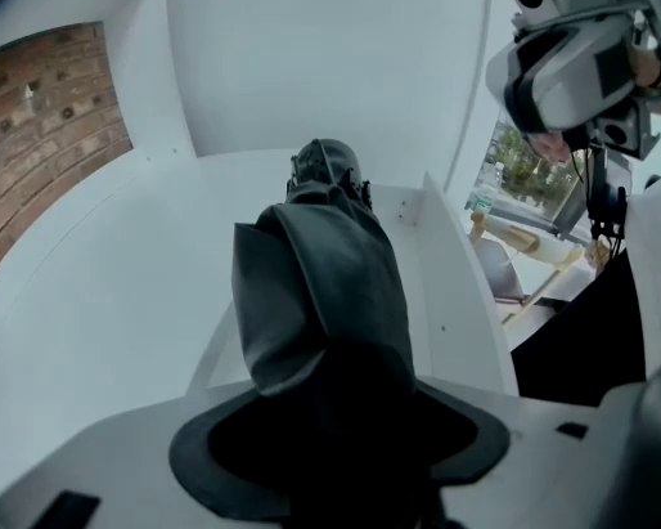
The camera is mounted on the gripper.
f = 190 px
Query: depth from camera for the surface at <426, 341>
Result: Around 20.8 centimetres.
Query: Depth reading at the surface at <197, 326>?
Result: The depth is 20.8 centimetres.
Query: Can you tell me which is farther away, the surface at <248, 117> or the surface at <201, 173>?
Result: Probably the surface at <248, 117>.
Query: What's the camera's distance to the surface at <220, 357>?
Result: Estimated at 20.8 centimetres.
